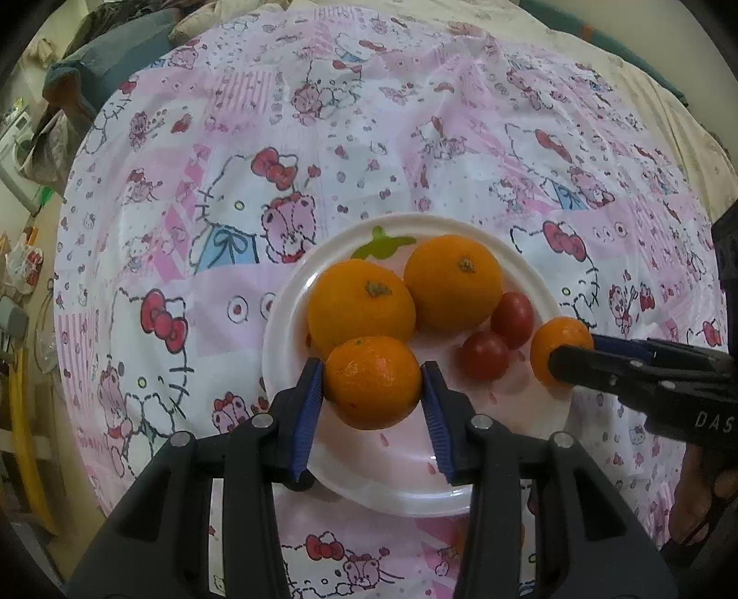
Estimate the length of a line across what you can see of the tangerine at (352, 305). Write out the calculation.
Physical size ≈ 5.6 cm
Endpoints: (307, 315), (409, 293)
Size in pixels = √((409 − 307)² + (315 − 293)²) = 104 px
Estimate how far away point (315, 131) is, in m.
0.247
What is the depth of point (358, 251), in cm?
19.2
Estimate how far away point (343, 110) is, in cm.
25.6
